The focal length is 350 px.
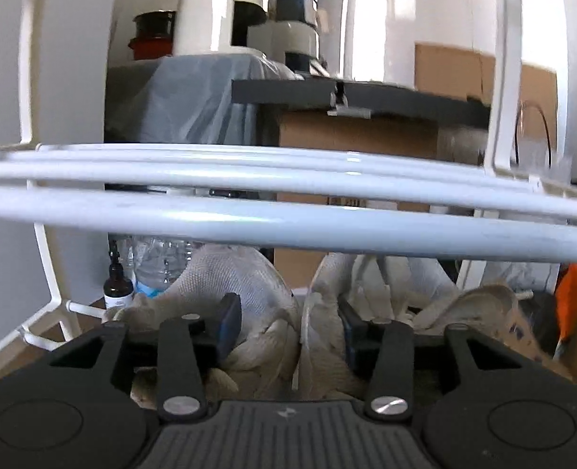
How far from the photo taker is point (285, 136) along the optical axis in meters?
0.535

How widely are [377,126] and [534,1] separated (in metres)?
0.939

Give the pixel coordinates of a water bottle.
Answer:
(153,263)

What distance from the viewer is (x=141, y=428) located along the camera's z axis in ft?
0.163

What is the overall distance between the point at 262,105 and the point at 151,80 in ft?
0.761

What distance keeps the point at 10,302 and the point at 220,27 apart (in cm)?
60.7

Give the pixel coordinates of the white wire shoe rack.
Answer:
[291, 225]

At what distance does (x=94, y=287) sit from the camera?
1.649 feet

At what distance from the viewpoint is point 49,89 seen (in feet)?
1.188

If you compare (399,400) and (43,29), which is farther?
(43,29)

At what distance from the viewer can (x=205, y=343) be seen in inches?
3.34

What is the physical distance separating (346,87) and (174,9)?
667mm

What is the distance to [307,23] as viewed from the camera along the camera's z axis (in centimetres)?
104.2

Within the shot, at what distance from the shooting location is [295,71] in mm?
1093

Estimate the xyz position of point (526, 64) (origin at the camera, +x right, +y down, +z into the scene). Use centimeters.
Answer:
(64.9, -45.5, 70.9)

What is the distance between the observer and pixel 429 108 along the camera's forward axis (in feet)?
1.412

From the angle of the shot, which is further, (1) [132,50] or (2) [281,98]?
(1) [132,50]

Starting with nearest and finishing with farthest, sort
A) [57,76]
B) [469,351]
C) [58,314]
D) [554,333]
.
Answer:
[469,351], [58,314], [57,76], [554,333]

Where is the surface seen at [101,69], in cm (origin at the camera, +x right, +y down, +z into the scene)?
(-29.4, -25.5, 45.0)
